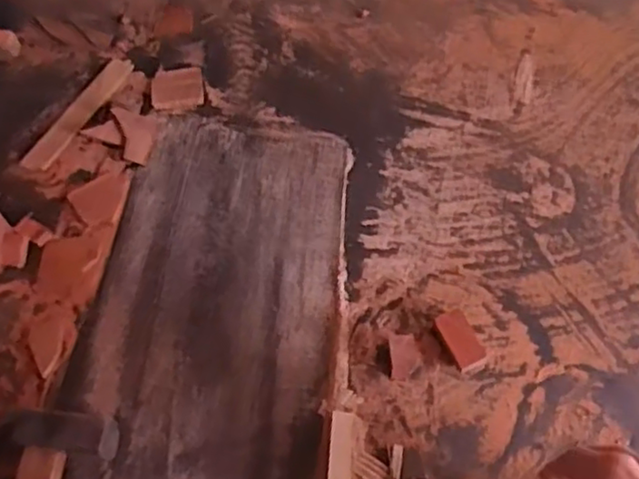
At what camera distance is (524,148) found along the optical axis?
2.346 feet

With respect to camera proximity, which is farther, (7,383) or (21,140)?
(21,140)

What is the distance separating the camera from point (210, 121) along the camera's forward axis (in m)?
0.754

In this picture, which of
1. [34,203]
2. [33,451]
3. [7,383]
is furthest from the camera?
[34,203]

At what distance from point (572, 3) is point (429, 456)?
0.598 meters

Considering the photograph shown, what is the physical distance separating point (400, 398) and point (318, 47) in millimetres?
437

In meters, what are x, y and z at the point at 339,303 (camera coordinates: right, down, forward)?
(0.019, 0.060, 0.629)

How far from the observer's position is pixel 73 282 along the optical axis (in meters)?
0.647

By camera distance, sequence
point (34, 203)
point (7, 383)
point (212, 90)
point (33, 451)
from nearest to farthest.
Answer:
1. point (33, 451)
2. point (7, 383)
3. point (34, 203)
4. point (212, 90)

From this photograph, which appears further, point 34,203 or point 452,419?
point 34,203

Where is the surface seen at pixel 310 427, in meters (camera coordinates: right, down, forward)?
(-0.007, 0.158, 0.567)

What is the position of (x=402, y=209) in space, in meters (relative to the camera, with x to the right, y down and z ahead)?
(0.084, -0.031, 0.682)

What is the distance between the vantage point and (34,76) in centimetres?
79.8

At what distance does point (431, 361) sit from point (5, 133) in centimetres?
52.3

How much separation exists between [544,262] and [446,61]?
0.280 m

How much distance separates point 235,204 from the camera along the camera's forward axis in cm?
69.4

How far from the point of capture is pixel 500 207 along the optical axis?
0.675m

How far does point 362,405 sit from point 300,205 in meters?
0.218

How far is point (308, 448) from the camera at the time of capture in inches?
21.99

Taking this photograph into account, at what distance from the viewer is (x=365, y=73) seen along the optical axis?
2.561ft

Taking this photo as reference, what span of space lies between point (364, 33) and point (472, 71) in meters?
0.140

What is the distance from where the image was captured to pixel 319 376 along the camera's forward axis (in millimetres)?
591

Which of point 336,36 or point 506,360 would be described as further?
point 336,36
